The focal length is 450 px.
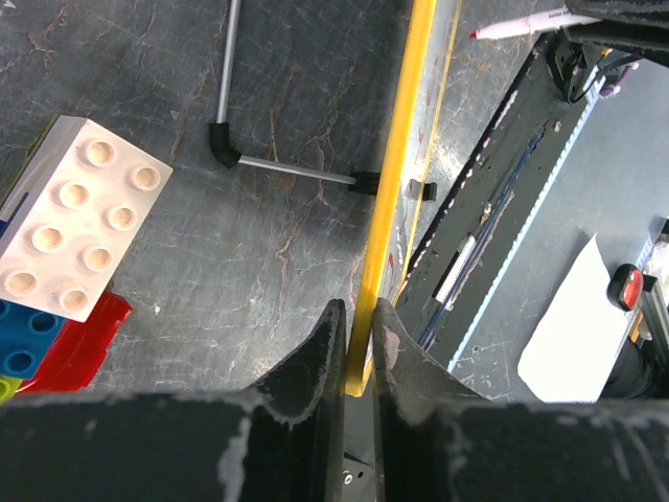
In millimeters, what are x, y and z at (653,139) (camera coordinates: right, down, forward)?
(470, -164, 632)

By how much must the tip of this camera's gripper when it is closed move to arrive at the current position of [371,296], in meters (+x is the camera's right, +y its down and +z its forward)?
(0.003, -0.006, -0.019)

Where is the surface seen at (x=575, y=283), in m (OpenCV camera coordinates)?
(0.316, 0.043, 0.571)

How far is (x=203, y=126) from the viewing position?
24.9 centimetres

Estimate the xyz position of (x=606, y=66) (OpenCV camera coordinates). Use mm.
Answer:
(307, -208, 487)

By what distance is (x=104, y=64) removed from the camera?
0.22 m

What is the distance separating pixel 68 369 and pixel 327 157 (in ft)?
0.61

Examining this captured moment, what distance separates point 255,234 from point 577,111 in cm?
39.8

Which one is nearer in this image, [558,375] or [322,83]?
[322,83]

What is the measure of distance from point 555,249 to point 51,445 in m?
0.56

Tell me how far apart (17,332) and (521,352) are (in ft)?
1.65

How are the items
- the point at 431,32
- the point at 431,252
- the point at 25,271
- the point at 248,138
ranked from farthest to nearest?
the point at 431,252 → the point at 248,138 → the point at 25,271 → the point at 431,32

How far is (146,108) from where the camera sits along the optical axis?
9.09 inches

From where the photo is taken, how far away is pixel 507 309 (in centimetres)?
48.5

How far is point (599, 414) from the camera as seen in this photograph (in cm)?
3.3

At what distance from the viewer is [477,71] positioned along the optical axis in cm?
36.9

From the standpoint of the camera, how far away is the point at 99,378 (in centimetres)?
24.9

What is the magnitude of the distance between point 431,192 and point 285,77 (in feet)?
0.46

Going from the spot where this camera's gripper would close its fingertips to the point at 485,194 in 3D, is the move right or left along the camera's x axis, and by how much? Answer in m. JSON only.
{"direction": "right", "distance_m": 0.134}

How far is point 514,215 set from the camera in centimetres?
44.9

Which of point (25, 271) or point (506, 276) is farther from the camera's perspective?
point (506, 276)

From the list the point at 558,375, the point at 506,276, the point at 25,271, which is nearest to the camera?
the point at 25,271

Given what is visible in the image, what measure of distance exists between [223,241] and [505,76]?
0.29 m

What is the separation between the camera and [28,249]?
0.15 metres

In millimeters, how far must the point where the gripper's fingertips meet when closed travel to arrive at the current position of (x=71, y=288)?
96

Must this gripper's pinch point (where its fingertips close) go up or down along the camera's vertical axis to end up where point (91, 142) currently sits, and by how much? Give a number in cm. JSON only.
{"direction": "up", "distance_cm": 5.4}
